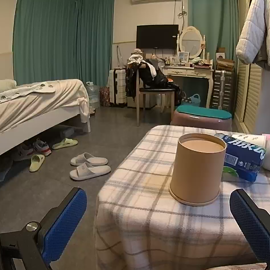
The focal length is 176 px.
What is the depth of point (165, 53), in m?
2.701
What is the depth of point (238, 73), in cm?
229.4
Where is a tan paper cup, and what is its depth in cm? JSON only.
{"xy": [197, 170], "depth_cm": 23.2}
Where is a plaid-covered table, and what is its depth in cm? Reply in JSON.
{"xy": [164, 218], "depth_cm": 22.6}
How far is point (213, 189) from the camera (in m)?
0.248
